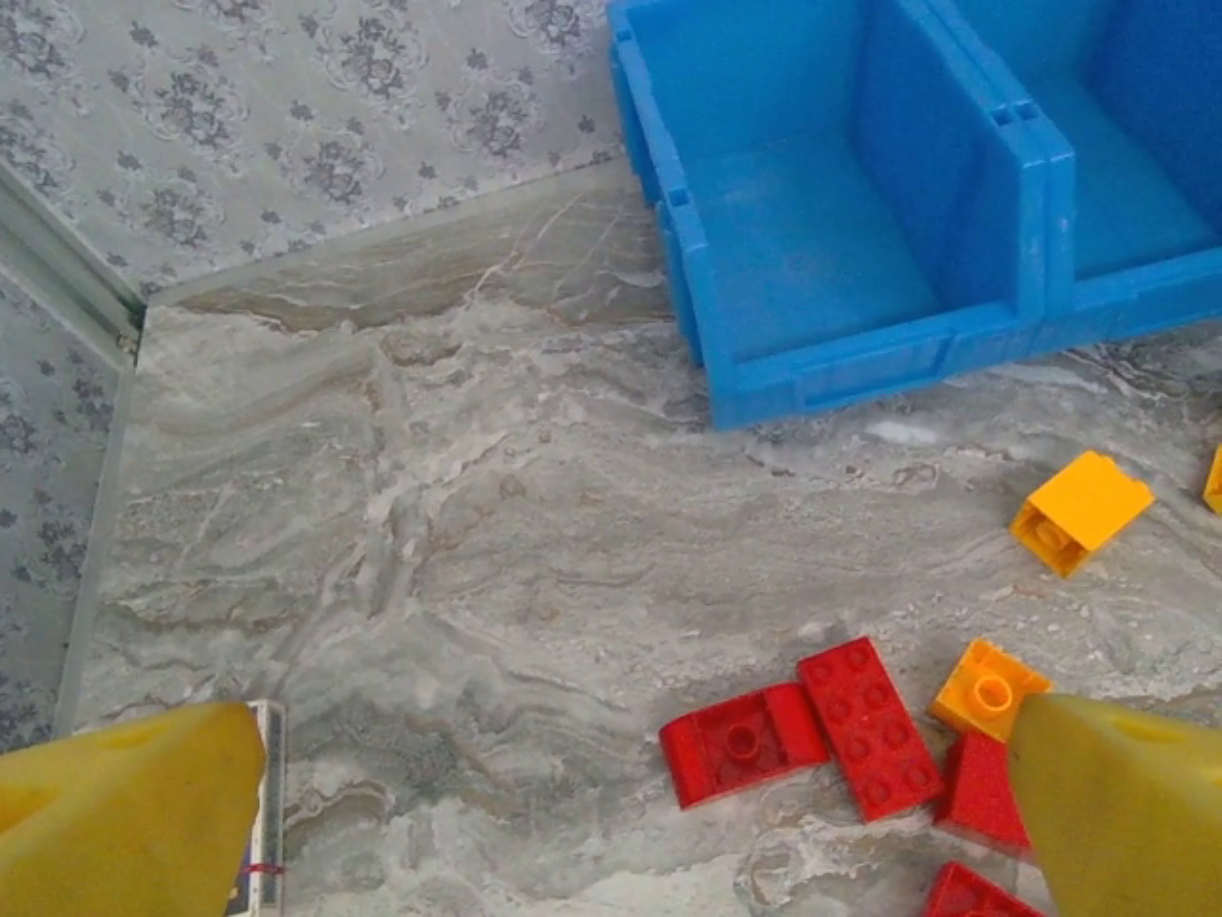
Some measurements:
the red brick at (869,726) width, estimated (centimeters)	3
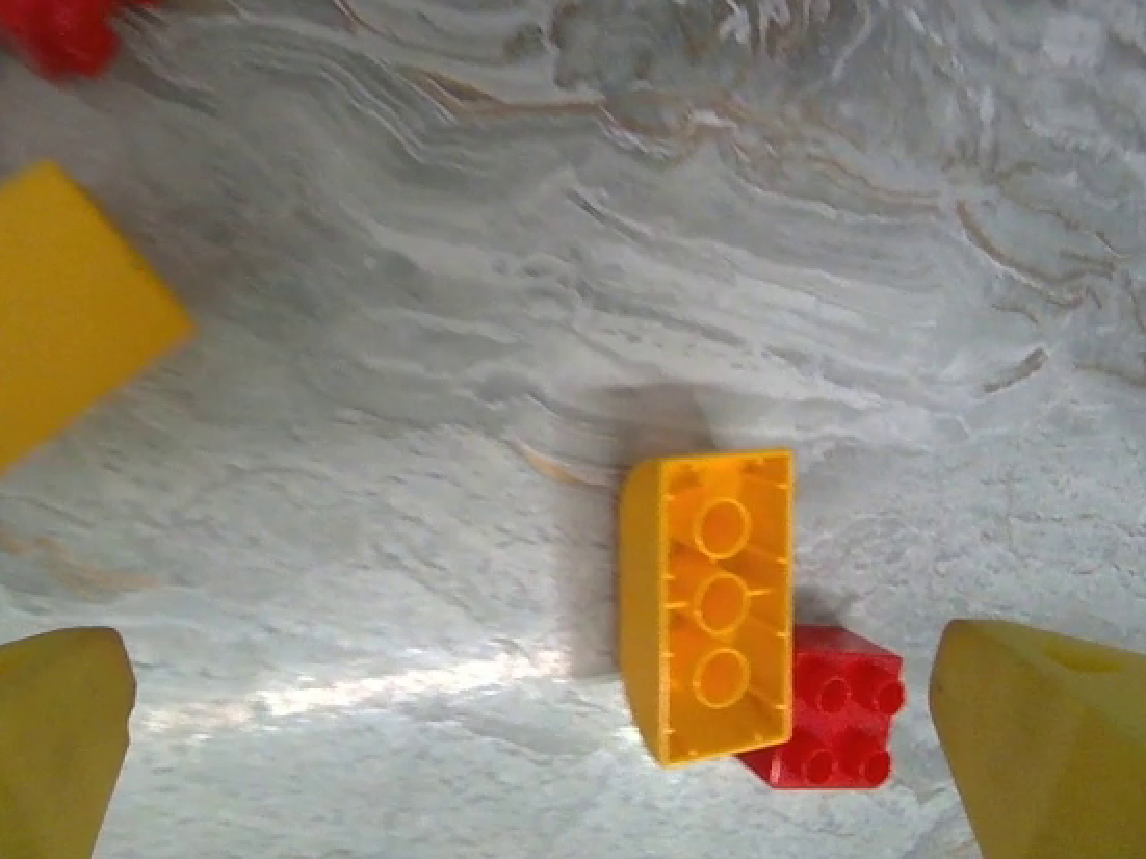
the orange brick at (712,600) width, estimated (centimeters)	4
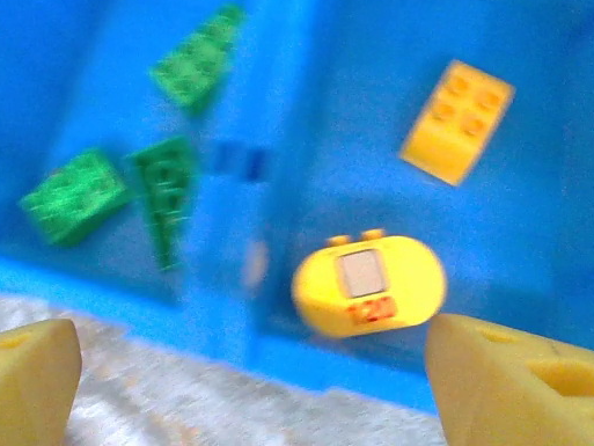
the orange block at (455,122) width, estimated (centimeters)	3
